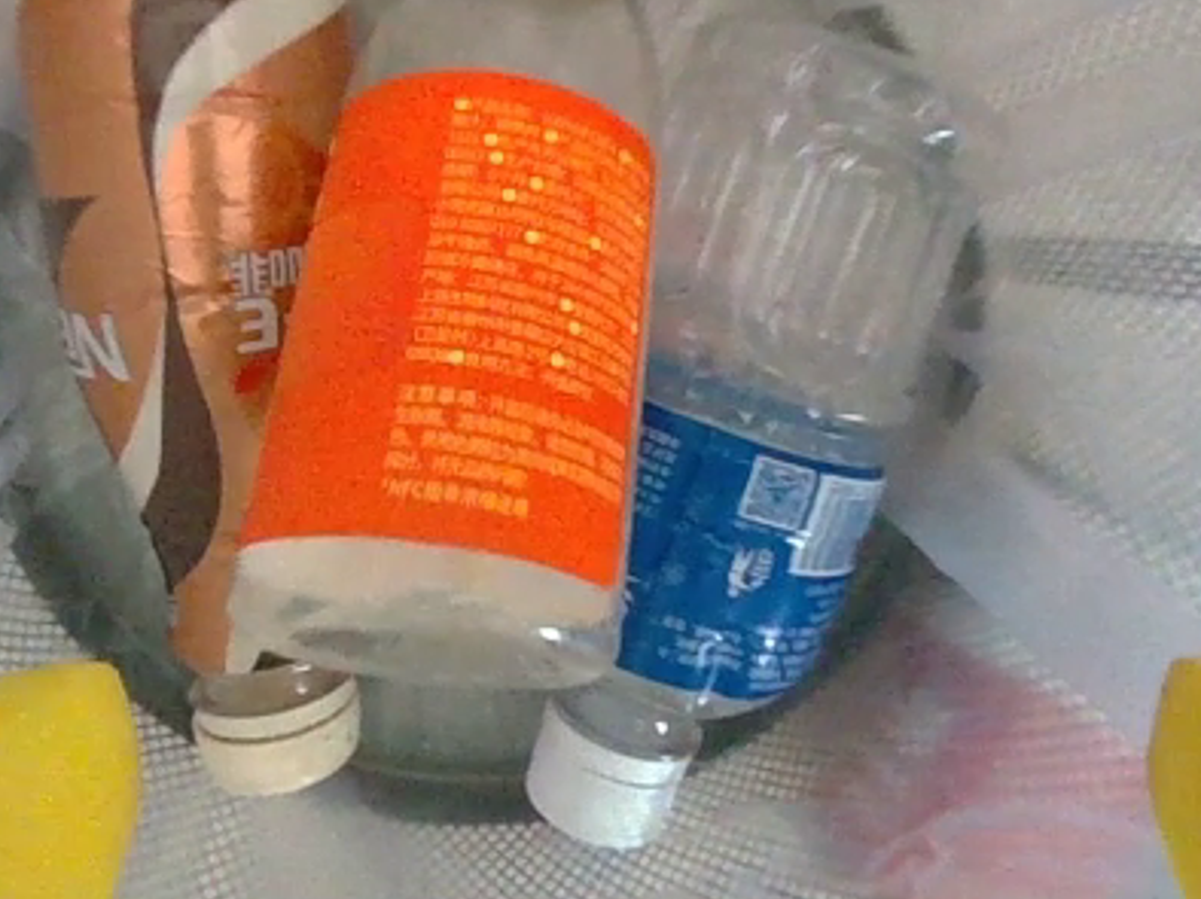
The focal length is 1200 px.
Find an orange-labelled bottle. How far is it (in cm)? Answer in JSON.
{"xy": [461, 330], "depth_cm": 17.2}
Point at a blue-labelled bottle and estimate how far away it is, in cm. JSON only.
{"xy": [757, 467], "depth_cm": 21.3}
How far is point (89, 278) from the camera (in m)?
0.210
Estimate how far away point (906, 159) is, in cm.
23.3
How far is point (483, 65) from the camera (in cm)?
19.5
